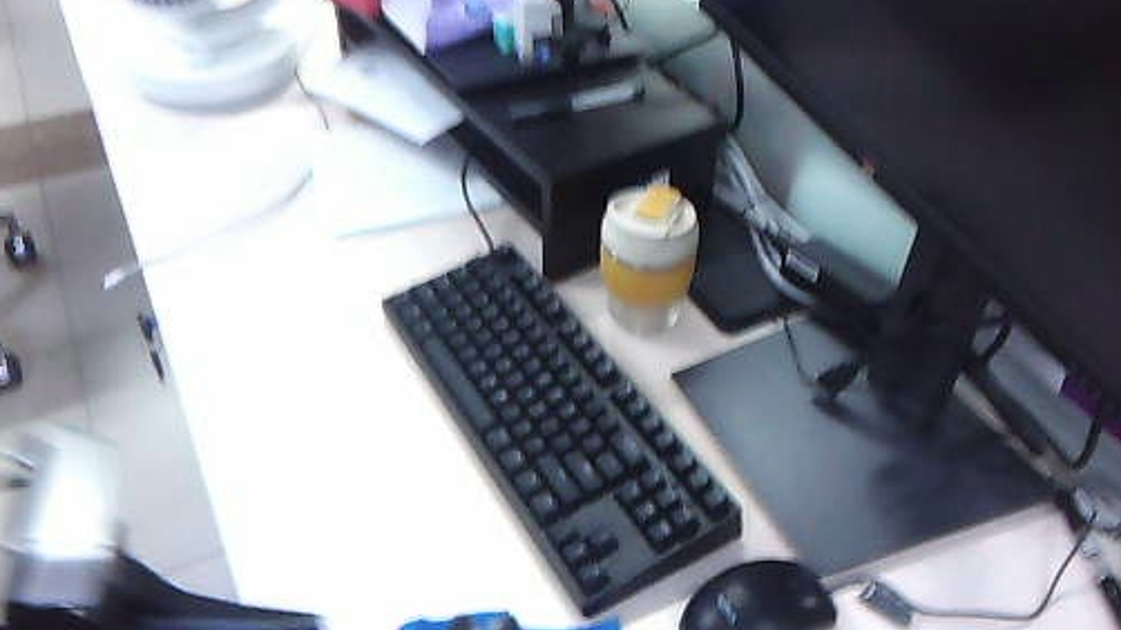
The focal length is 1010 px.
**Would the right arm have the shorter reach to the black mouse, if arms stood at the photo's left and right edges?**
yes

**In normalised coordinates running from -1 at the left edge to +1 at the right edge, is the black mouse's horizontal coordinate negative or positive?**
positive

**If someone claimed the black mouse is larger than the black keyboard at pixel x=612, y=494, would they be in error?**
yes

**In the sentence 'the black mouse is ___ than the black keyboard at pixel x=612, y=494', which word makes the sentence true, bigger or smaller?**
smaller

